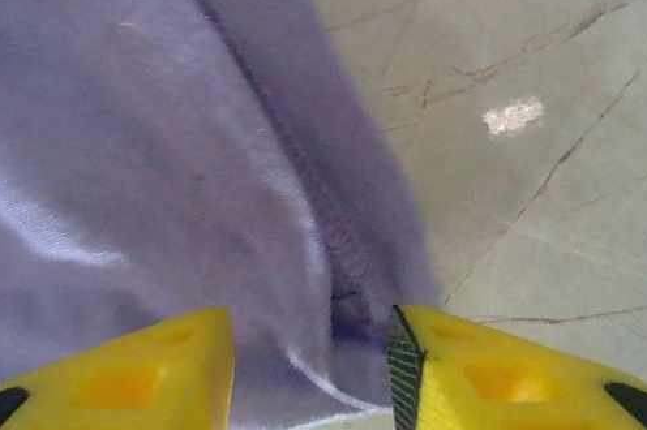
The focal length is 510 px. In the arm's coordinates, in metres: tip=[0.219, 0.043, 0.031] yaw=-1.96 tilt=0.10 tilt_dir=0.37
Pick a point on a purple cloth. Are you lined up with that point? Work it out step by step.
Purple cloth: at (136, 143)
Going straight down, the gripper lands at: (315, 279)
Error right in the picture ≈ -0.036 m
Error up in the picture ≈ 0.029 m
Picture right, in the arm's axes = (cos(yaw), sin(yaw)) = (cos(-1.96), sin(-1.96)) = (-0.379, -0.925)
Picture up, in the arm's axes = (-sin(yaw), cos(yaw)) = (0.925, -0.379)
Move = error right × picture right + error up × picture up = -0.036 × (-0.379, -0.925) + 0.029 × (0.925, -0.379) = (0.040, 0.022) m
Goal = tip + move = (0.219, 0.043) + (0.040, 0.022) = (0.259, 0.065) m
Distance to move = √(0.040² + 0.022²) = 0.046 m
Lined up (within 0.02 m)? 0.046 ≥ 0.02, so no
